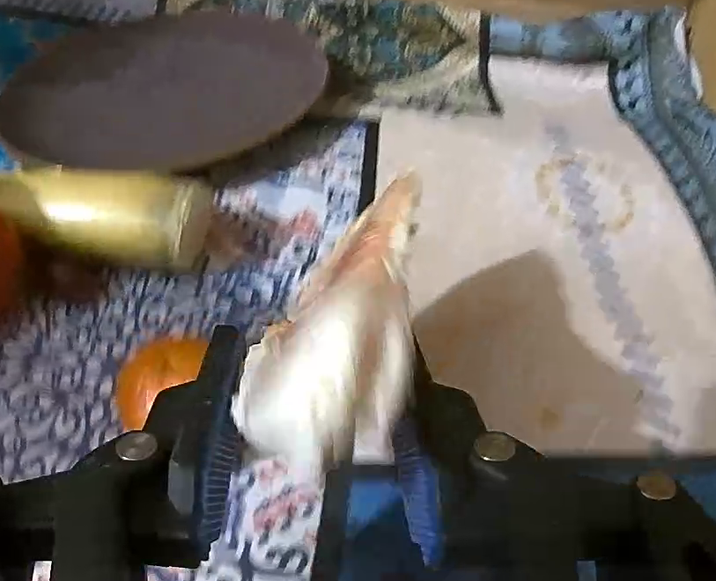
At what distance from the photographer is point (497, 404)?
16.3 cm

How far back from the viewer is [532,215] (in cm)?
23.5

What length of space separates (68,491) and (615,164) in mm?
284

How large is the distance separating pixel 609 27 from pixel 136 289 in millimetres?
332

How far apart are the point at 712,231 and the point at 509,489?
23.9cm

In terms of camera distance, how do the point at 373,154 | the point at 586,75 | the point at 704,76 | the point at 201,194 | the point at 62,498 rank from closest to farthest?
the point at 62,498 < the point at 201,194 < the point at 373,154 < the point at 704,76 < the point at 586,75

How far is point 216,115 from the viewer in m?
0.265

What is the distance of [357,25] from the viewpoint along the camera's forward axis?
1.115ft

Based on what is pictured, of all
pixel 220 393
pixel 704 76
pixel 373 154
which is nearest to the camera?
pixel 220 393

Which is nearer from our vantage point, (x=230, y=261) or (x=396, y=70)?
(x=230, y=261)

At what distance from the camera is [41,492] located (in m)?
0.067

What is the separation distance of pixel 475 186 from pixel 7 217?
0.205 m

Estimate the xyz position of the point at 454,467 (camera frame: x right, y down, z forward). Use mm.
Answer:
(14, 26, 76)

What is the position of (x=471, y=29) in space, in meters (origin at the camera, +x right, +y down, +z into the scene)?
(0.077, -0.166, 0.319)

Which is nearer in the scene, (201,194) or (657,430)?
(657,430)

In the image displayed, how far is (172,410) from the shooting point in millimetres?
88

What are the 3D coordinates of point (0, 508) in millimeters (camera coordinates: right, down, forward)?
(-50, 34, 61)

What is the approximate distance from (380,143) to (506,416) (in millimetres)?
158

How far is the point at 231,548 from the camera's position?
0.128m

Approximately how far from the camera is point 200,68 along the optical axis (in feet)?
0.977

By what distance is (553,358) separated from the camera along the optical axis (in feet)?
0.586

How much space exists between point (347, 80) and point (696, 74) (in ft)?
0.781

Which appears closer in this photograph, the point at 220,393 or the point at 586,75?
the point at 220,393
